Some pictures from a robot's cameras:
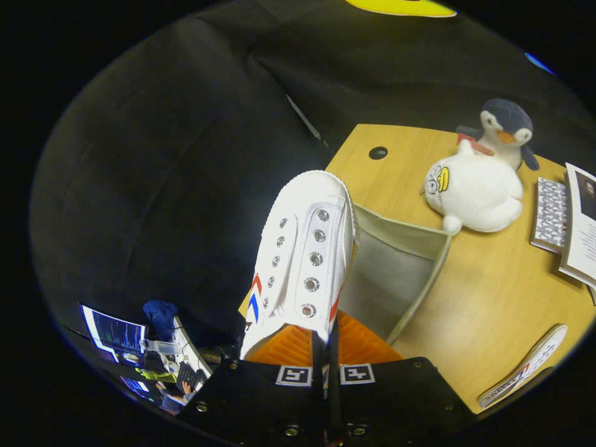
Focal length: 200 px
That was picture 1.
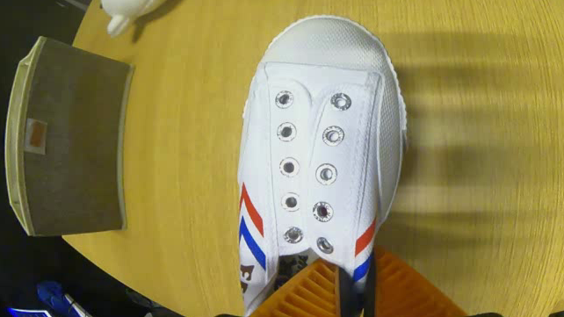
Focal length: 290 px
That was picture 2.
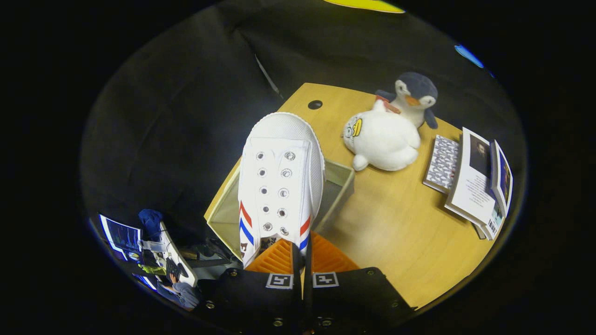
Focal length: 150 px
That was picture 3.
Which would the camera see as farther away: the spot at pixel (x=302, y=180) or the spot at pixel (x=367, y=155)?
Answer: The spot at pixel (x=367, y=155).
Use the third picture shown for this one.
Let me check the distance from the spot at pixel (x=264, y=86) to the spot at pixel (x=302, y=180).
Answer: 937 millimetres.
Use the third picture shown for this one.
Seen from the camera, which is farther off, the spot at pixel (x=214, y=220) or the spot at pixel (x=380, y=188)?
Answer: The spot at pixel (x=380, y=188).
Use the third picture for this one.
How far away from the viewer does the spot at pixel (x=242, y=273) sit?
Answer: 63 millimetres.
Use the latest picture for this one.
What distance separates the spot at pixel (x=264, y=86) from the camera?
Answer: 775 millimetres.
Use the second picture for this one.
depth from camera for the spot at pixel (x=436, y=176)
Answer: 190 millimetres.
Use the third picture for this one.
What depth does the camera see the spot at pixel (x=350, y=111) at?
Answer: 470 millimetres.
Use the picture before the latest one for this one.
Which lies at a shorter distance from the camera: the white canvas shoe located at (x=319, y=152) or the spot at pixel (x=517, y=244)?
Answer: The white canvas shoe located at (x=319, y=152).
